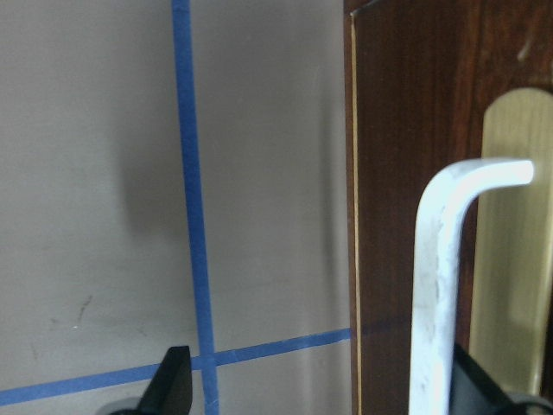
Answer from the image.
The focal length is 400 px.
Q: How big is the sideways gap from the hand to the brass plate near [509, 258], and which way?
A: It comes to 2.7 in to the right.
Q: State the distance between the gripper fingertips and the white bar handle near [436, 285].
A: 2.3 in.
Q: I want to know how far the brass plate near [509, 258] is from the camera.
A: 5.5 in from the camera.
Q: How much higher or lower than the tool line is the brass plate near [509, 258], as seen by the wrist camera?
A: Target offset 1.7 in up.
